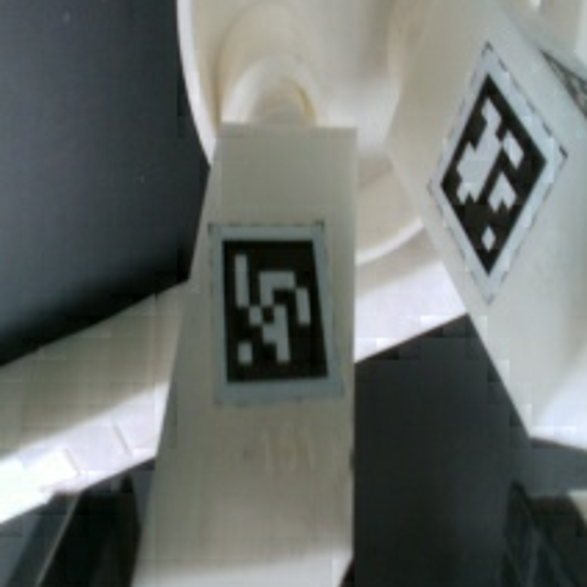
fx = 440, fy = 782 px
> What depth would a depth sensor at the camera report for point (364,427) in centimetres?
About 25.0 cm.
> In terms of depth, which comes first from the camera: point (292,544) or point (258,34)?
Point (292,544).
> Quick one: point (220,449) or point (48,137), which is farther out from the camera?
Point (48,137).
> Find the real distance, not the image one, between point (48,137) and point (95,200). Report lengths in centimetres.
About 2.0 cm.
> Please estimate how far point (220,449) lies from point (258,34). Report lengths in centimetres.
About 8.0 cm.
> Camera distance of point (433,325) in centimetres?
About 17.8 cm.
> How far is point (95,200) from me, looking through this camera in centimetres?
About 16.6 cm.
